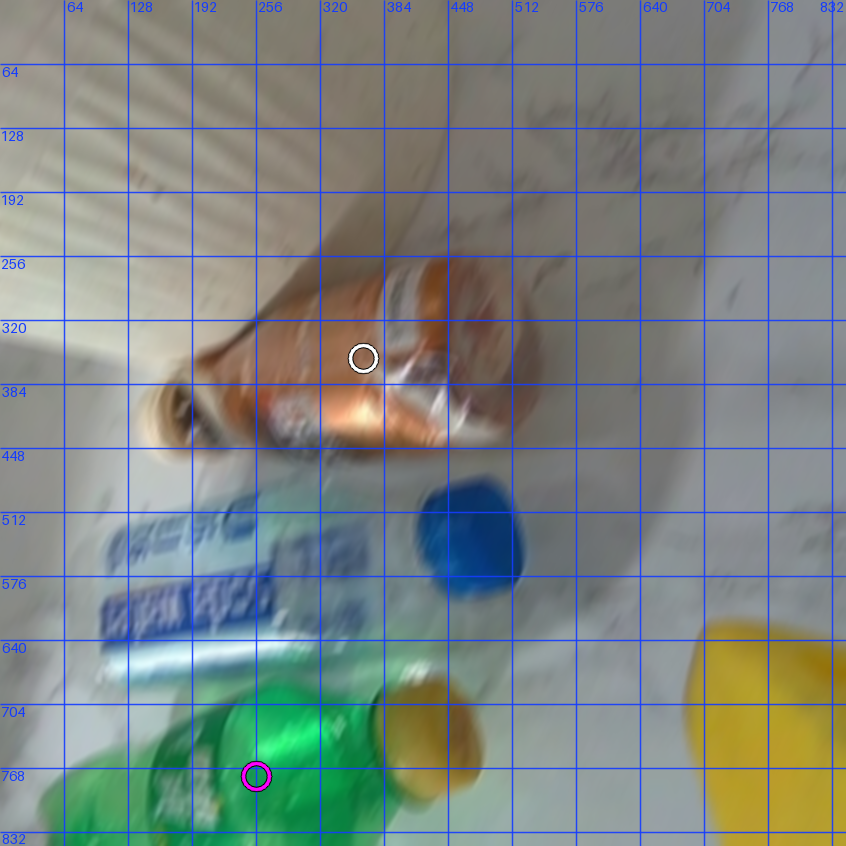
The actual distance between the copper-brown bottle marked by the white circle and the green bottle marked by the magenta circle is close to 12 centimeters.
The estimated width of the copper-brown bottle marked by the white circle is 5 centimeters.
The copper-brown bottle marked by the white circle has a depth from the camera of 28 centimeters.
